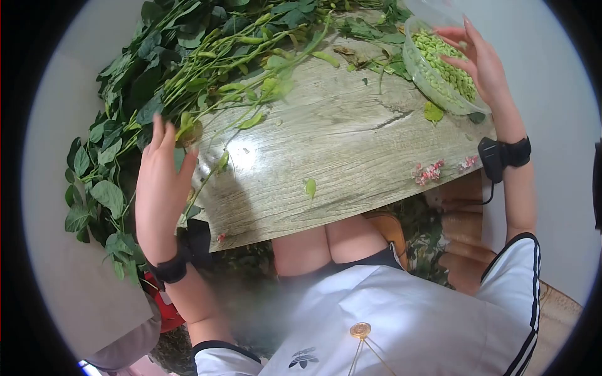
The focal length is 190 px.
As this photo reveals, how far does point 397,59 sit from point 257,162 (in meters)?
0.32

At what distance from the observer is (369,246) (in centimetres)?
44.4

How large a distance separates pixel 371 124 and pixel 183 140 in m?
0.34

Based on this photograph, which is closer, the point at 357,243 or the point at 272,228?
the point at 272,228

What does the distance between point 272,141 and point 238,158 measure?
0.199 ft

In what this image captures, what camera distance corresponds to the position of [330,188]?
0.918 feet

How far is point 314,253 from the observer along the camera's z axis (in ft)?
1.41

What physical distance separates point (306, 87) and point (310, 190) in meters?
0.17

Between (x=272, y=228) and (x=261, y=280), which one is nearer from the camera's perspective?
(x=272, y=228)

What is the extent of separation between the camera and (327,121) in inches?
11.32

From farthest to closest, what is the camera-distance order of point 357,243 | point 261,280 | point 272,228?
point 261,280
point 357,243
point 272,228

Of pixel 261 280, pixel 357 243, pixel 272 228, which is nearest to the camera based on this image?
pixel 272 228

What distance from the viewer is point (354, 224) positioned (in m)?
0.47

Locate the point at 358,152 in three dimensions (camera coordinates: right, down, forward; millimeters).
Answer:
(66, -52, 283)

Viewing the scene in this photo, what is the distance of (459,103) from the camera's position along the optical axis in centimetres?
27.0

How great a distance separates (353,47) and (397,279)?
447mm

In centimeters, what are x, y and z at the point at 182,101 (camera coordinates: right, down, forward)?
(-24.4, -15.9, 26.8)

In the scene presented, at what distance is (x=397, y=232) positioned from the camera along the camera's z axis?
583mm

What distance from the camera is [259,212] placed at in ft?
0.92

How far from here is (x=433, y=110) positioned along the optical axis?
0.28m

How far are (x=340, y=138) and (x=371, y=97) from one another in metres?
0.10

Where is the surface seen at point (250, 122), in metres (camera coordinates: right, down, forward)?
(-0.102, -0.104, 0.285)

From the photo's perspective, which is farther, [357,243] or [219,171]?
[357,243]
